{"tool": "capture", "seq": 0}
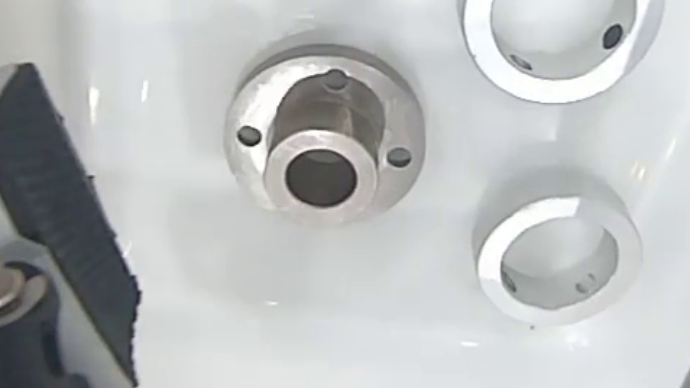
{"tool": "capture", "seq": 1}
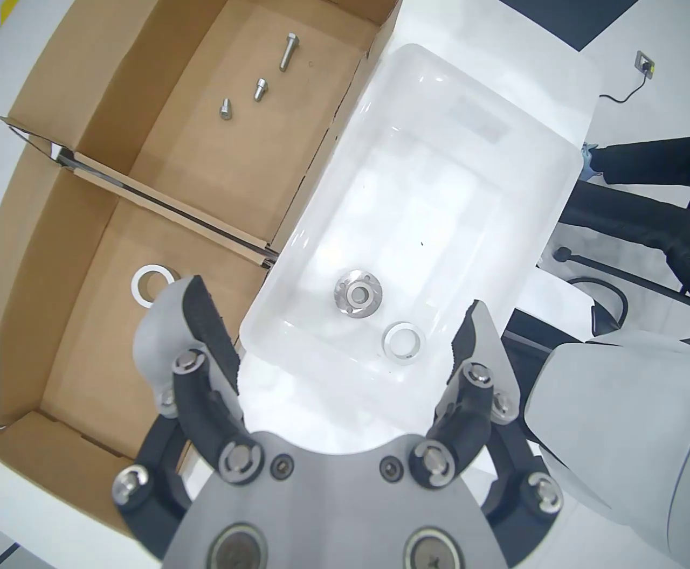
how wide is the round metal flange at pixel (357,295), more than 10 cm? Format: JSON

{"estimate": false}

